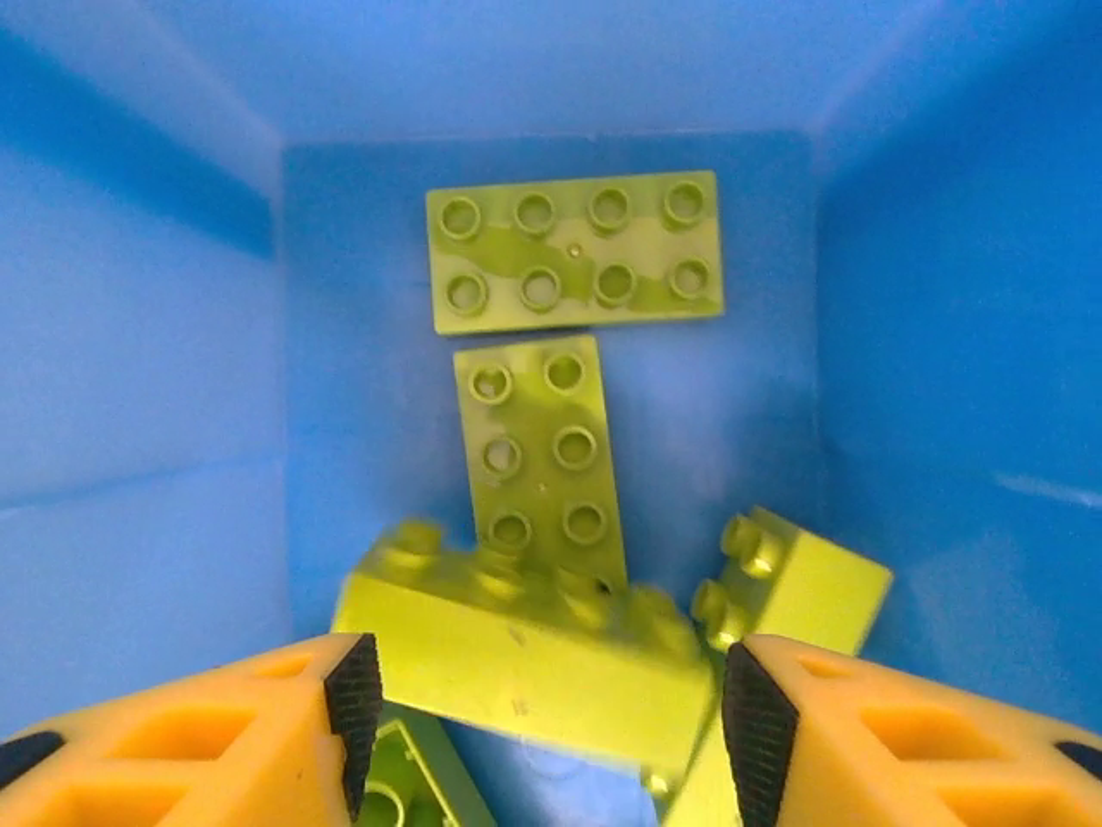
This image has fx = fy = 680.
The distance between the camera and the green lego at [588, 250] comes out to 0.14 metres.
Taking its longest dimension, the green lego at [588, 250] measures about 0.06 metres.
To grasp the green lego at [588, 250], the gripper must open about 0.03 metres.
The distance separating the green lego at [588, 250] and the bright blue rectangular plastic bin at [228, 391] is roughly 0.08 metres.
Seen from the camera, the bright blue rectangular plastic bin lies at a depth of 0.13 metres.
